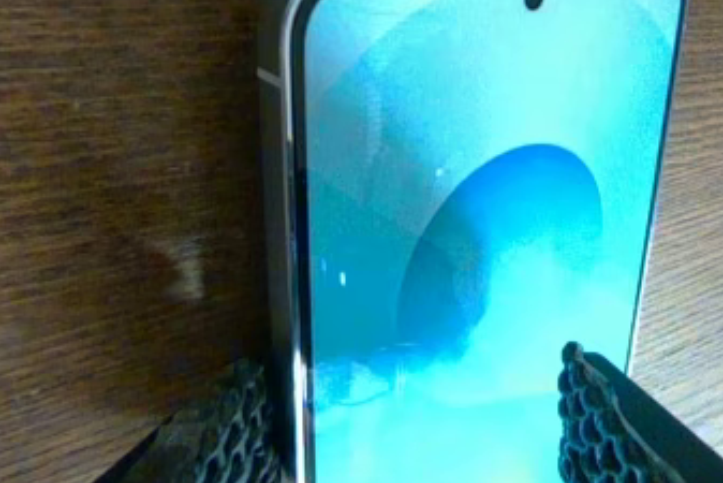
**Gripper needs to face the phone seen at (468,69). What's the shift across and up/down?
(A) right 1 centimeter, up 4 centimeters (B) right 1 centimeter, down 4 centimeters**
(A)

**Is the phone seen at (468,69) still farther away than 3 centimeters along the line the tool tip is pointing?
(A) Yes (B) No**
(B)

